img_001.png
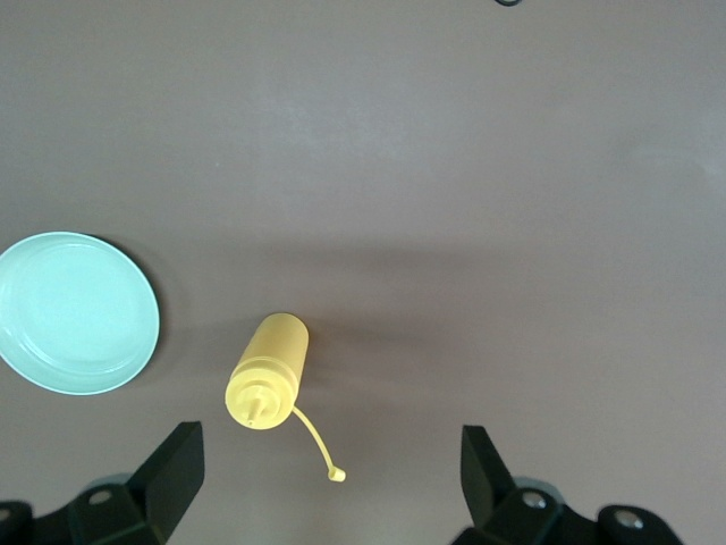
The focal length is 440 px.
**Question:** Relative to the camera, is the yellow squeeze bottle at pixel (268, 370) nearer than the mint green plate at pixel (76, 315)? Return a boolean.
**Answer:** True

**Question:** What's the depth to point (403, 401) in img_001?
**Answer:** Approximately 57.9 cm.

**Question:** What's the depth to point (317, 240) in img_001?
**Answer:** Approximately 52.9 cm.

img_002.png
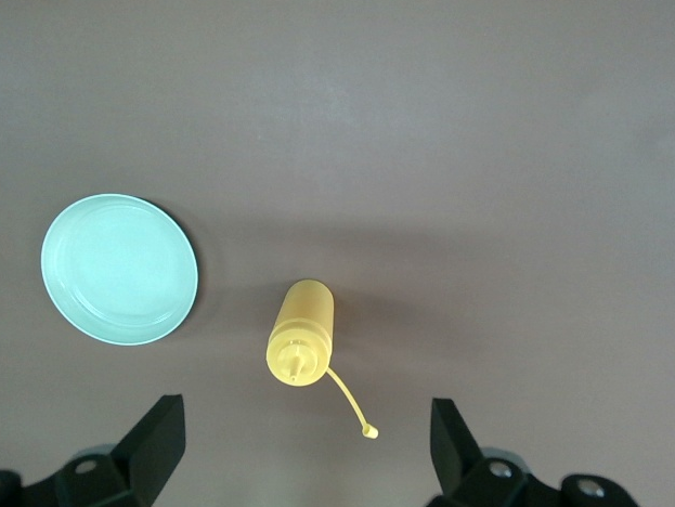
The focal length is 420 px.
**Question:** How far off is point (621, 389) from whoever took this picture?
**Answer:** Approximately 58.6 cm.

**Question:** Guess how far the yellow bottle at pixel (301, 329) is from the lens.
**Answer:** Approximately 39.9 cm.

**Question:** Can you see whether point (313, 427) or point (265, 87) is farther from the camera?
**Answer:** Point (313, 427).

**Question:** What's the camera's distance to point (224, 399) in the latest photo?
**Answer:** Approximately 59.5 cm.

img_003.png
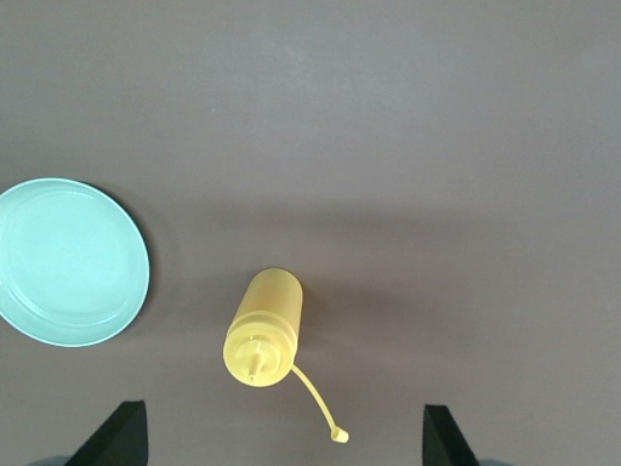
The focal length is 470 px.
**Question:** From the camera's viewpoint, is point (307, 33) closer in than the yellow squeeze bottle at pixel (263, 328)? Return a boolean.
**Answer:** False

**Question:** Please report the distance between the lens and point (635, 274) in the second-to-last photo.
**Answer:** Approximately 54.9 cm.

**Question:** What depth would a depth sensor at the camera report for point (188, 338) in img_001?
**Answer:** Approximately 54.7 cm.

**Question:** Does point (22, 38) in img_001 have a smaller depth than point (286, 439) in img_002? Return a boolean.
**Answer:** True

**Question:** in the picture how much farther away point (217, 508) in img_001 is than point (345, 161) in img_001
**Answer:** Approximately 8.9 cm.

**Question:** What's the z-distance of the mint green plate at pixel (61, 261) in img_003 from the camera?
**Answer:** Approximately 55.4 cm.

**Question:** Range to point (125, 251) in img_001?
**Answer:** Approximately 52.1 cm.

